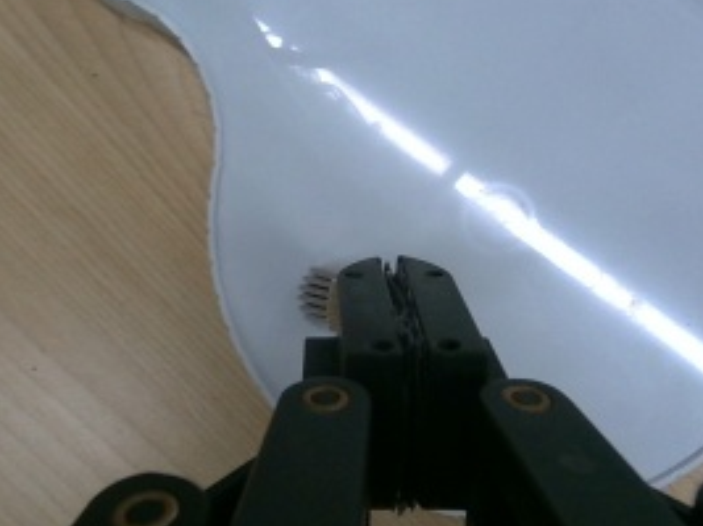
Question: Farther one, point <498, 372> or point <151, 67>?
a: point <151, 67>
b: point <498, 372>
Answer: a

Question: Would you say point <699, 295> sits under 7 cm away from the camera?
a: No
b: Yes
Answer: a

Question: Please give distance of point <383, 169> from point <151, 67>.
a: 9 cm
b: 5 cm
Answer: a

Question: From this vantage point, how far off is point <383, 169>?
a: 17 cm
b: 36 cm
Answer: a

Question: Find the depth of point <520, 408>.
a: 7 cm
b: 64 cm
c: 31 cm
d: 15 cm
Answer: a

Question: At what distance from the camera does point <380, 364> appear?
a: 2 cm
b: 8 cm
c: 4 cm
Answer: b

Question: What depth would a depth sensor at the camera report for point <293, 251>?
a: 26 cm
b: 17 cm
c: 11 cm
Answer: b

